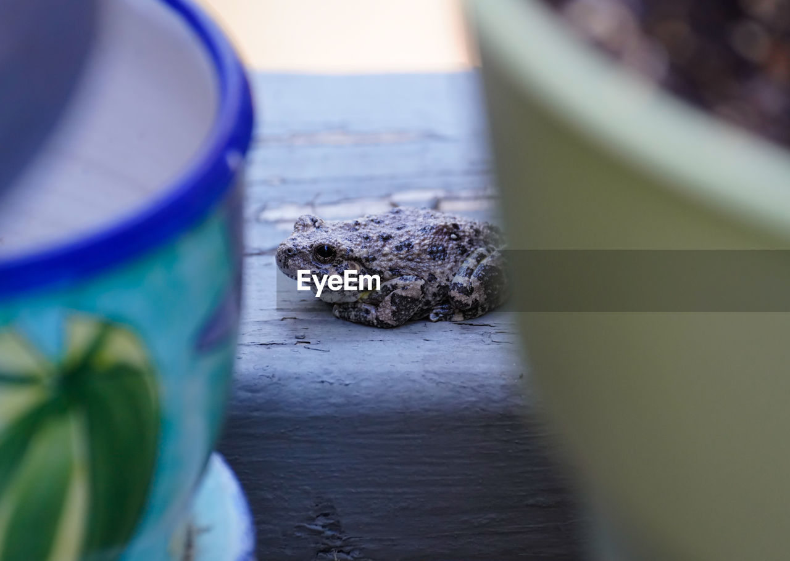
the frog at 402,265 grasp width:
2.2 centimeters
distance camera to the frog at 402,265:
23.9 centimeters
